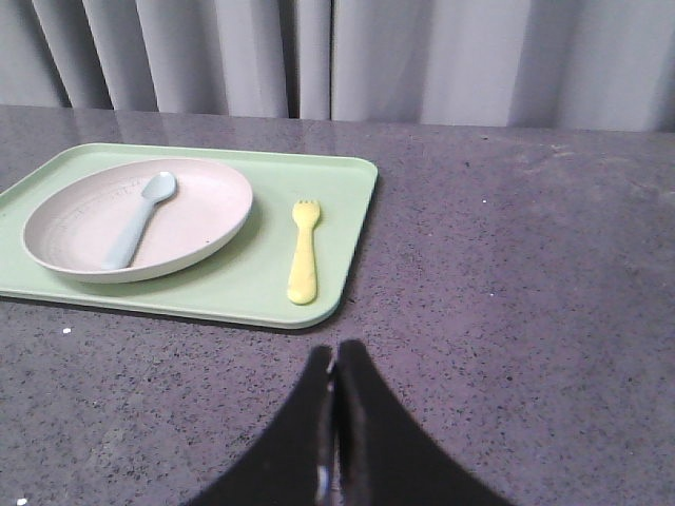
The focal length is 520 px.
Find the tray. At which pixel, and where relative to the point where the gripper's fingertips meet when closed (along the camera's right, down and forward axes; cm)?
[237, 290], offset (-7.9, 0.7, 29.5)

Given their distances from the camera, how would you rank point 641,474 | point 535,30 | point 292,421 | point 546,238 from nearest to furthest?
point 292,421 < point 641,474 < point 546,238 < point 535,30

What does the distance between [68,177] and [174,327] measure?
0.994 feet

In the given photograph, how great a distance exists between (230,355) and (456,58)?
1.540ft

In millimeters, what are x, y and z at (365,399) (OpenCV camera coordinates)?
(5, 27, 88)

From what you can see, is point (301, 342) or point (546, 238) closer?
point (301, 342)

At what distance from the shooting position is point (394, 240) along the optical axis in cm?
46.4

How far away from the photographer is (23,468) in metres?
0.30

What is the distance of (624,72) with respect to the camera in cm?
60.6

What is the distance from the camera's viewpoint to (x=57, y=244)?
1.507 feet

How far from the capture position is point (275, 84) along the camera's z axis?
0.71m

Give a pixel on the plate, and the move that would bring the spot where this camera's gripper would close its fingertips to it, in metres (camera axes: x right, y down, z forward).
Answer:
[138, 218], offset (-0.186, -0.053, 0.370)

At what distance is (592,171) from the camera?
21.72 inches

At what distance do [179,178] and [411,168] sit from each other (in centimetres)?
25.1

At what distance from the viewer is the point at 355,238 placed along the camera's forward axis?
1.457ft

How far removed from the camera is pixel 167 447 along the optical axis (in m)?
0.30

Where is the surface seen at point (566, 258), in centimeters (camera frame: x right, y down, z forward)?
(19.2, 1.5, 43.1)

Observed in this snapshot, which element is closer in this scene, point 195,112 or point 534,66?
point 534,66

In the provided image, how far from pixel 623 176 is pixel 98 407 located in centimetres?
52.1
